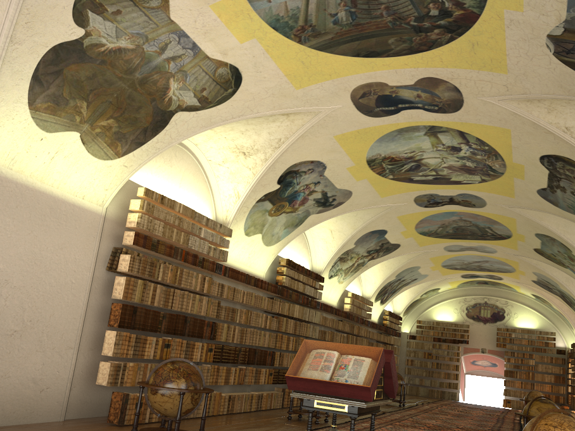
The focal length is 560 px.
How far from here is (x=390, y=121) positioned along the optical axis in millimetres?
13648

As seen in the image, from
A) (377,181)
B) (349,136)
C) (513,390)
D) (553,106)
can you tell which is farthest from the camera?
(513,390)

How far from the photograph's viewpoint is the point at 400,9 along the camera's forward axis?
9351mm

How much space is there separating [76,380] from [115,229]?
3.14 meters

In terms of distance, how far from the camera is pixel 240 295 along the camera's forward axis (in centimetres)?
1586

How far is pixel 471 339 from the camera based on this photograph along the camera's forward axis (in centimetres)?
3625

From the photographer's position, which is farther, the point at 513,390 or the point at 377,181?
the point at 513,390

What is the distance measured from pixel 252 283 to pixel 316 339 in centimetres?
774

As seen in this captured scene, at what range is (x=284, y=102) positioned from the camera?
40.7 ft

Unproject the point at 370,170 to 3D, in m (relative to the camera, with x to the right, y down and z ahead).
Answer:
(2.45, -1.33, 16.64)

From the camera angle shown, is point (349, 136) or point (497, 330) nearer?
point (349, 136)

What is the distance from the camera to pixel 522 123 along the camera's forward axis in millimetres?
12051

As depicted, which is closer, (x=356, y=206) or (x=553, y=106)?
(x=553, y=106)

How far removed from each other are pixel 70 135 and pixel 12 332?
357 cm

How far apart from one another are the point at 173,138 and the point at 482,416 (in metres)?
19.2

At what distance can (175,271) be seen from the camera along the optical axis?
42.4 feet

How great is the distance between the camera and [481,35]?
9.43 m

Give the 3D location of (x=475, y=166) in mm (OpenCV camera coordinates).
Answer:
(5280, -1384, 15654)

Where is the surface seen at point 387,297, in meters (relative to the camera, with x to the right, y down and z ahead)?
(5.70, 4.70, 31.91)

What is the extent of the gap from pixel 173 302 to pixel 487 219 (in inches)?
511

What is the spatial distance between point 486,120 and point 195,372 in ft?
27.3

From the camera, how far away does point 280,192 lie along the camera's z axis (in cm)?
1619

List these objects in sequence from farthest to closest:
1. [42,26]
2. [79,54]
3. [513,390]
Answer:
[513,390], [79,54], [42,26]
